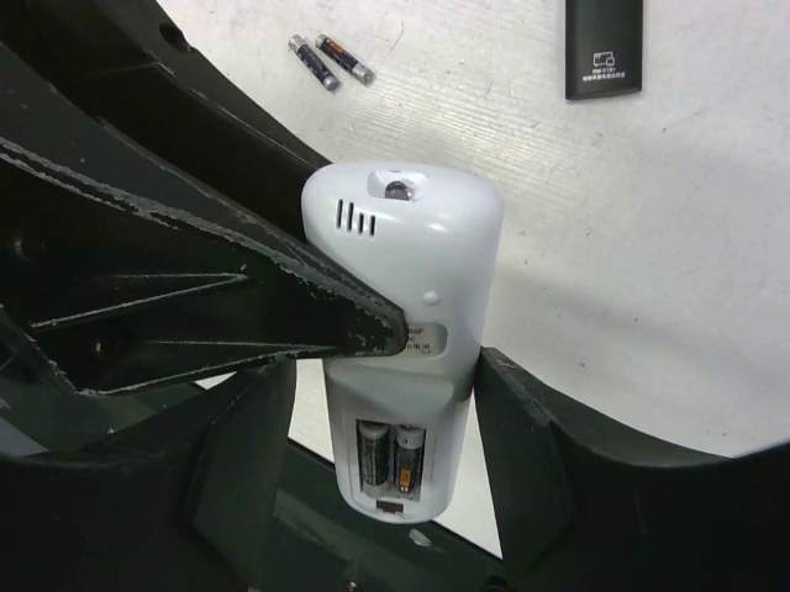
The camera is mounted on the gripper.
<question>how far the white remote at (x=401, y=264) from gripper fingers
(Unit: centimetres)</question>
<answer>5.4</answer>
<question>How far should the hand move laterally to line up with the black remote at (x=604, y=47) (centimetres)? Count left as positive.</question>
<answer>-11.7</answer>
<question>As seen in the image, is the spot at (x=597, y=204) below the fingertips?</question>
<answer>Nope</answer>
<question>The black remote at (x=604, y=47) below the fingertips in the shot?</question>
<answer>Nope</answer>
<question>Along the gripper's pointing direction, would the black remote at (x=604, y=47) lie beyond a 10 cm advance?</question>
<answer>Yep</answer>
